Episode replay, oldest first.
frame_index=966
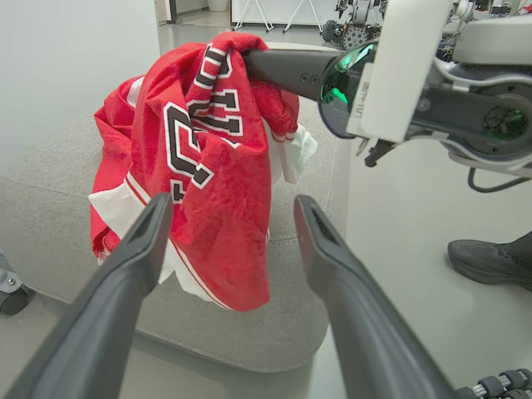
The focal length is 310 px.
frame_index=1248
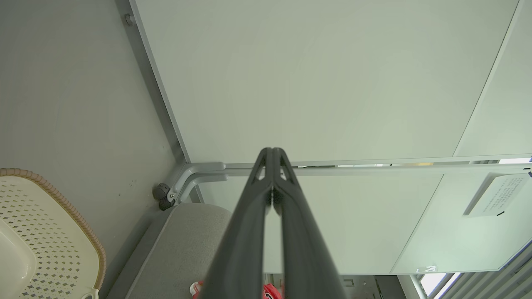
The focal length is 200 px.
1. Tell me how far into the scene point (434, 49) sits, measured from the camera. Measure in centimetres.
around 47.7 cm
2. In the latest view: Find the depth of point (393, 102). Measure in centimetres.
around 55.6 cm
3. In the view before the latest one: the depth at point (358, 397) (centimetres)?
around 6.8 cm
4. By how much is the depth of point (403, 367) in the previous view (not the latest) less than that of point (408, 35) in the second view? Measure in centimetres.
40.2 cm
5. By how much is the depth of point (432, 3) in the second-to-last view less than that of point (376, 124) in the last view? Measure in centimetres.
47.0 cm
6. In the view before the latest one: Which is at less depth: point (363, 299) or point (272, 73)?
point (363, 299)
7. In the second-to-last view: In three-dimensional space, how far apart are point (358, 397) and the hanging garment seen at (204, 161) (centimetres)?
around 15.0 cm
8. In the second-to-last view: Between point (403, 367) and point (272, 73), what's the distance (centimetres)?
around 18.2 cm
